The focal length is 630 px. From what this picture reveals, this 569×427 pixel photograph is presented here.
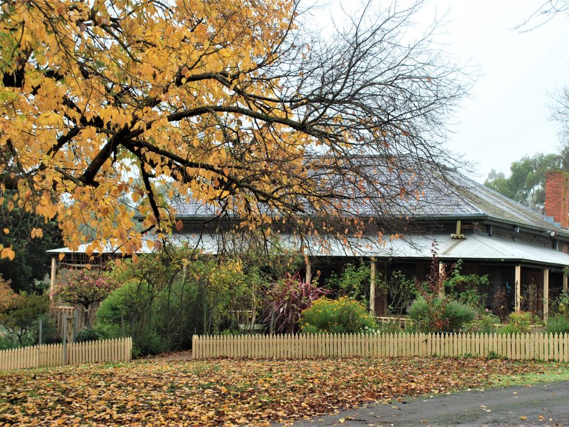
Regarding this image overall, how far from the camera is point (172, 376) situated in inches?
451

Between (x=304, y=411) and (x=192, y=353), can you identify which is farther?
(x=192, y=353)

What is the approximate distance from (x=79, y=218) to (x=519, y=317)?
1392 cm

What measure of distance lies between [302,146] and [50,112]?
430 cm

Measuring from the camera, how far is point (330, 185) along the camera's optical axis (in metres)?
10.8

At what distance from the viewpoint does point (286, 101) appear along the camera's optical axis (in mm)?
9094

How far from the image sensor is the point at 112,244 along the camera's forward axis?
7.12 m

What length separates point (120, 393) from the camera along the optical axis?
9653mm

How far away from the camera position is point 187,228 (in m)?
27.9

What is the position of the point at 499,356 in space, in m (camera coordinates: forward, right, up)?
(15.75, 5.43, -3.60)

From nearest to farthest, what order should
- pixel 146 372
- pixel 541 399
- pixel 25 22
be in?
pixel 25 22, pixel 541 399, pixel 146 372

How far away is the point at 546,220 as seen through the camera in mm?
32696

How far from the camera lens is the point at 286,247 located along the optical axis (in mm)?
16376

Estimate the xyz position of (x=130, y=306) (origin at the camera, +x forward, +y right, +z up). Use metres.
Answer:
(18.21, -4.47, -2.68)

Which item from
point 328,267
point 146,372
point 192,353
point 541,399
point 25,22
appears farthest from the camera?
point 328,267

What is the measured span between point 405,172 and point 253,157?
2.42m

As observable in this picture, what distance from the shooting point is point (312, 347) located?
54.2ft

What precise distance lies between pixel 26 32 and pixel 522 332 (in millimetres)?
14241

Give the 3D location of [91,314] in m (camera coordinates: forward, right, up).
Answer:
(20.93, -6.41, -3.37)

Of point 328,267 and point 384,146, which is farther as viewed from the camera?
point 328,267

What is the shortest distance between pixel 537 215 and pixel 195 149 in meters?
27.4

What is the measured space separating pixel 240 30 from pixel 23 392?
6.53 m

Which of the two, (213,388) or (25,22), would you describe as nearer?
(25,22)
